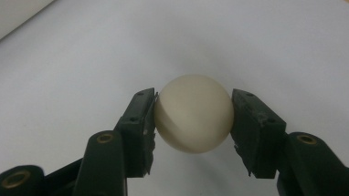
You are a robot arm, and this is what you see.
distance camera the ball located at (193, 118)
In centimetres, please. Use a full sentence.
The range from the camera to the ball located at (193, 118) is 8.9 centimetres.
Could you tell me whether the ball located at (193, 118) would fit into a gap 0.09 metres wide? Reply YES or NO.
YES
